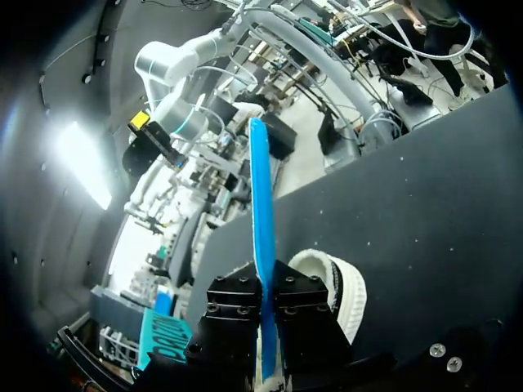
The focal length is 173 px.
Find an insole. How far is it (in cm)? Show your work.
Location: (261, 196)
Endpoints: (253, 248), (274, 248)
Apparent size = 274 - 253 = 21 px
Real size ≈ 1.1 cm
Depth = focal length · real size / apparent size = 173 · 1.1 / 21 = 9.1 cm
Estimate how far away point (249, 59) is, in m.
3.718
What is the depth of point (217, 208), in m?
3.112
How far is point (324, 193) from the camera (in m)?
0.236
